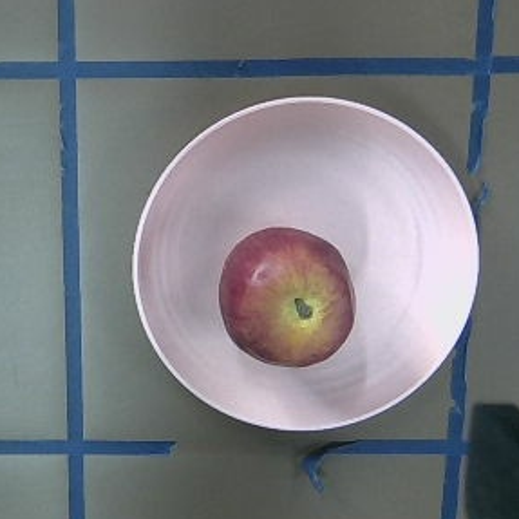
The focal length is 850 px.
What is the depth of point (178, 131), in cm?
49.3
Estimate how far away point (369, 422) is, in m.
0.53
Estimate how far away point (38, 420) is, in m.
0.53
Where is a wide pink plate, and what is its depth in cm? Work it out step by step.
Pixel: (389, 179)
Opposite edges: (183, 386), (427, 141)
Apparent size = sqrt((427 - 183)^2 + (386 - 141)^2) = 346 px
Physical size ≈ 19.4 cm
Depth = focal length * physical size / apparent size = 850 * 19.4 / 346 = 47.7 cm
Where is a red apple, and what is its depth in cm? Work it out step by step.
Pixel: (284, 297)
Opposite edges: (287, 228), (287, 366)
Apparent size = 366 - 228 = 138 px
Physical size ≈ 7.4 cm
Depth = focal length * physical size / apparent size = 850 * 7.4 / 138 = 45.6 cm
